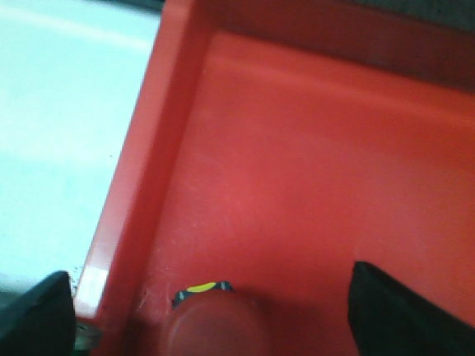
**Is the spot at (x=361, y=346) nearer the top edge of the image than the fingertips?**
no

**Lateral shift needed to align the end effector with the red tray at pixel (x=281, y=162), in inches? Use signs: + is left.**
-1.5

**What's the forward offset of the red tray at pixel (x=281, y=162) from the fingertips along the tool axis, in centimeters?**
11.9

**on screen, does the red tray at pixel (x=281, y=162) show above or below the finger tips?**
above

